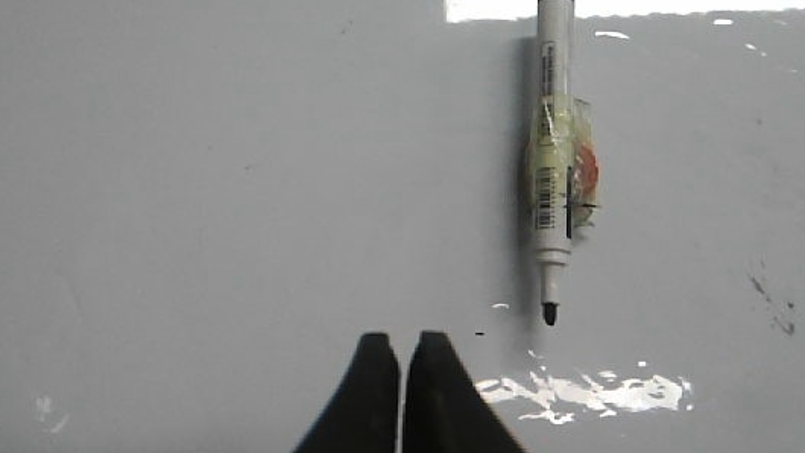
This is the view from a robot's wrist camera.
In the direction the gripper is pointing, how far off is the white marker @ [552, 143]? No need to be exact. 169 mm
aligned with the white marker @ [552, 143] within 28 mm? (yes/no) no
